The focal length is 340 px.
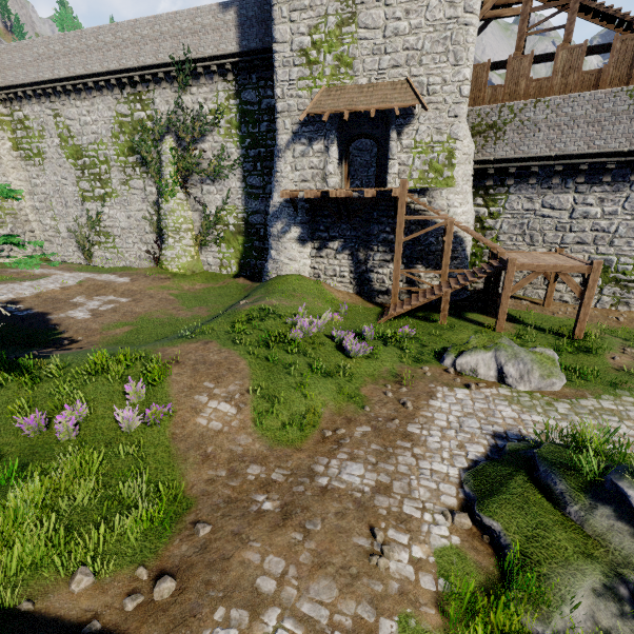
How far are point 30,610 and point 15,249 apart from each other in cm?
3366

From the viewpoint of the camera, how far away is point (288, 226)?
19933 mm

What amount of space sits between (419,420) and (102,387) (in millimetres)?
8971

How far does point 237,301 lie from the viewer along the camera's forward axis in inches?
763

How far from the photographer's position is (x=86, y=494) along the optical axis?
20.2 feet

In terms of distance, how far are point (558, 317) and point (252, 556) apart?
17646 millimetres

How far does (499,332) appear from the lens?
49.8ft

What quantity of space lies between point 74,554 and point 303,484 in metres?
3.93

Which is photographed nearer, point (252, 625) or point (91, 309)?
point (252, 625)

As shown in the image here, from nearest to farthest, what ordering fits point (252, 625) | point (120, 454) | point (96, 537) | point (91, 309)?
point (252, 625) → point (96, 537) → point (120, 454) → point (91, 309)

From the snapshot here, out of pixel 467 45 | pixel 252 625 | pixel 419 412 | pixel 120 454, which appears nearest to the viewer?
pixel 252 625

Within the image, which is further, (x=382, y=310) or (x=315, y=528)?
(x=382, y=310)

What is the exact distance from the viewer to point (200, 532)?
5696 millimetres

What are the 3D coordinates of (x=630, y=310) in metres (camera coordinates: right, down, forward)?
(15.84, -0.33, 17.36)

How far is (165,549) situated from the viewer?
18.0 feet

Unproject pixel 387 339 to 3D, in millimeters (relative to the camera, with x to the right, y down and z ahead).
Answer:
(3013, 987, 14588)

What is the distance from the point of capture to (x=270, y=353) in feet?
39.0

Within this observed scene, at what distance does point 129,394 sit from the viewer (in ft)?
30.0

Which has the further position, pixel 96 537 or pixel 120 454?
pixel 120 454

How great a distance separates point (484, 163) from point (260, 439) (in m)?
18.5

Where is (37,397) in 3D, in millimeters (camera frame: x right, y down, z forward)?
(-7671, 2215, 9068)

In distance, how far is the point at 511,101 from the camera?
57.9 ft

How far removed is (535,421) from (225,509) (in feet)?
27.8
